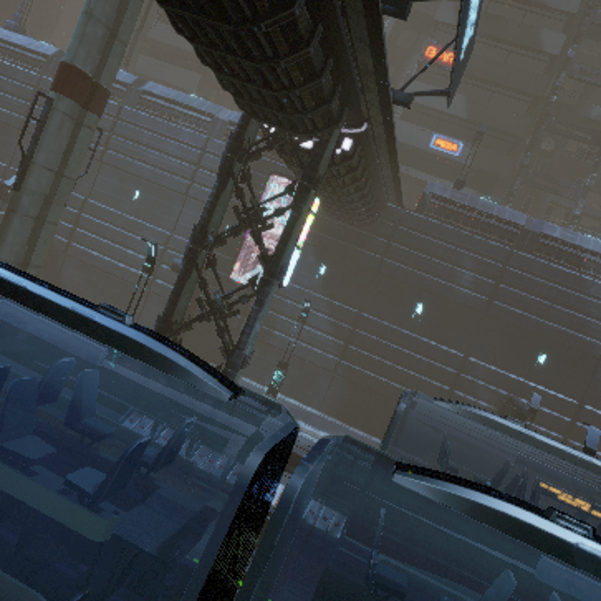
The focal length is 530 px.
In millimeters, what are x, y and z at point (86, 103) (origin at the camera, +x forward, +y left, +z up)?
(19787, 7807, 7225)

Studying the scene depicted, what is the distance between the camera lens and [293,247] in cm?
1676

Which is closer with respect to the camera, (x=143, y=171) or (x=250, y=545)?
(x=250, y=545)

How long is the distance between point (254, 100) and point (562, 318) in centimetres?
2011

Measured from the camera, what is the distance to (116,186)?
1275 inches

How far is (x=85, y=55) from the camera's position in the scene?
61.4 ft

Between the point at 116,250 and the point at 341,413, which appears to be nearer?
the point at 341,413

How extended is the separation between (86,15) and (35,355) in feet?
39.9

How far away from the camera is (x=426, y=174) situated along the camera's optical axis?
3764 centimetres

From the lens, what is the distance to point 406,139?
38.1 m

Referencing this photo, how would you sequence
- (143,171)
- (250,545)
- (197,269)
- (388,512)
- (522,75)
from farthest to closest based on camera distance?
1. (522,75)
2. (143,171)
3. (197,269)
4. (388,512)
5. (250,545)

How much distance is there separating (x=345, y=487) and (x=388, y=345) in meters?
11.5

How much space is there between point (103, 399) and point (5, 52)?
28346mm

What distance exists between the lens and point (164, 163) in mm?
31543

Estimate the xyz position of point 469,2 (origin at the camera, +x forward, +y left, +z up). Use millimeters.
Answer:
(11761, -3769, 6614)

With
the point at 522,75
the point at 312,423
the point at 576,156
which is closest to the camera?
the point at 312,423

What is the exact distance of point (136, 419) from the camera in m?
16.1

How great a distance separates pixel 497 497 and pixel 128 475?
3933mm

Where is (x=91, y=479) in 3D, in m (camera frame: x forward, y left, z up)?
(5.80, 2.26, -1.95)

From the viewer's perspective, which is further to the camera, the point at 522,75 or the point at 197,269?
the point at 522,75

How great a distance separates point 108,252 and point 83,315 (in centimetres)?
2746

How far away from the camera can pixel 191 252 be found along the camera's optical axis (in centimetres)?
1636

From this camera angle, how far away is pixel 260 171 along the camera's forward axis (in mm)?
30261
